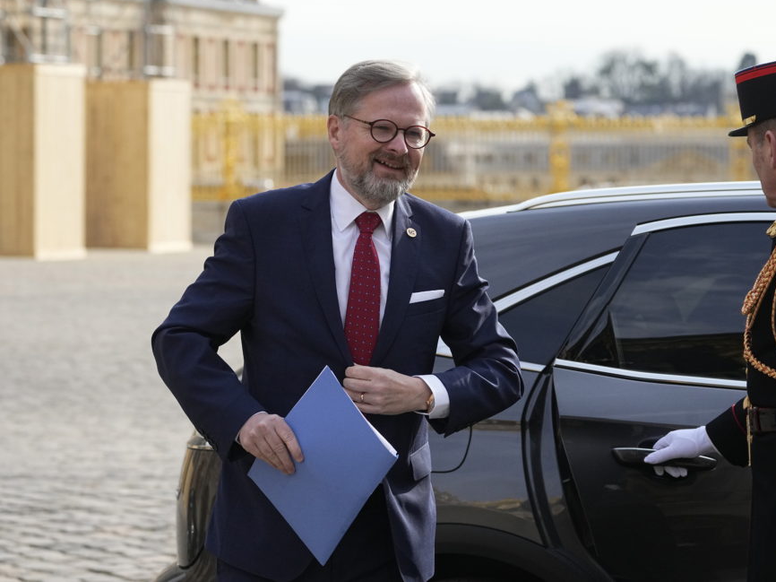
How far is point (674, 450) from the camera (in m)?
6.285
